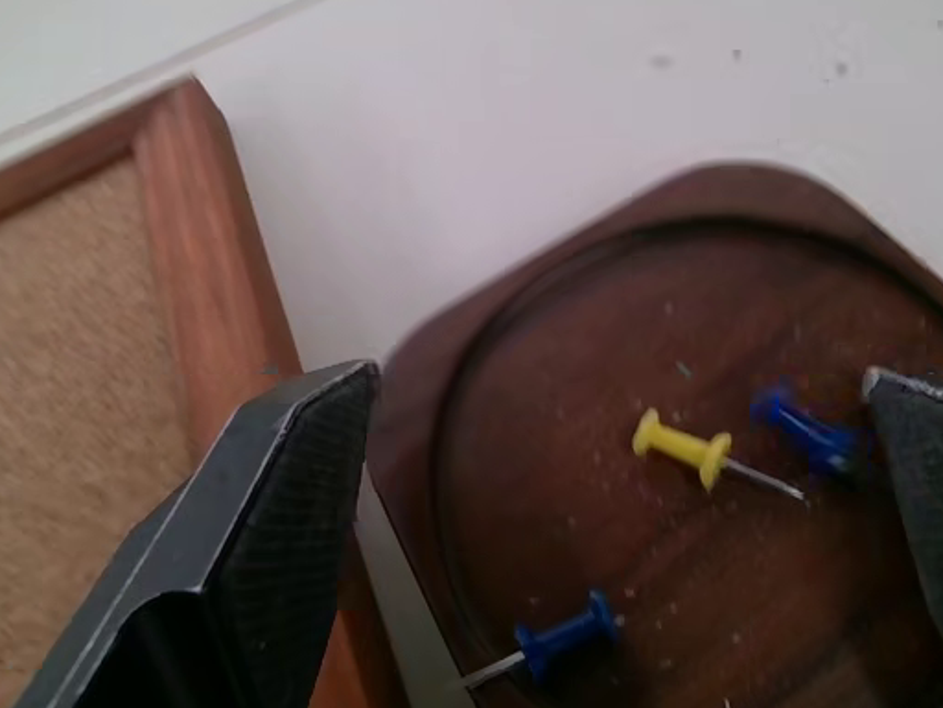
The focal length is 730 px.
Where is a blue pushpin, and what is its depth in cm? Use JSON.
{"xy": [590, 625], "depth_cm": 10.8}
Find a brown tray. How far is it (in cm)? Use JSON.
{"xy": [781, 653], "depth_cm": 10.3}
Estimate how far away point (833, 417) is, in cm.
11.8
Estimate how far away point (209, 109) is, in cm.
18.3
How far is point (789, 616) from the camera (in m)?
0.105
